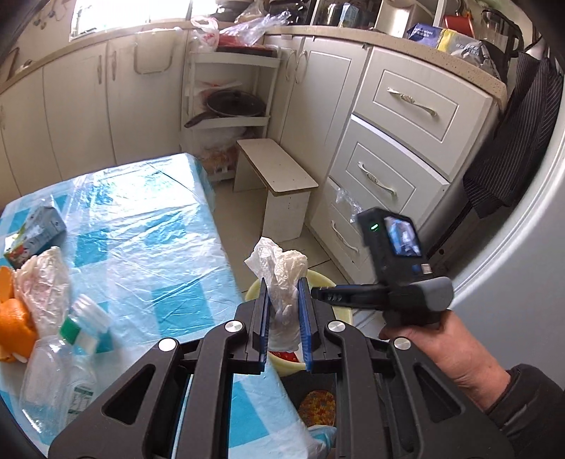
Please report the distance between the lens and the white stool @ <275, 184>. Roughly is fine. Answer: roughly 66 cm
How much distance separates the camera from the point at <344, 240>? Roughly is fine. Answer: roughly 66 cm
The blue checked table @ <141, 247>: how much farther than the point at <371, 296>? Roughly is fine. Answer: roughly 4 cm
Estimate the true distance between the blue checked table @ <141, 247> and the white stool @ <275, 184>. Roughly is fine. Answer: roughly 49 cm
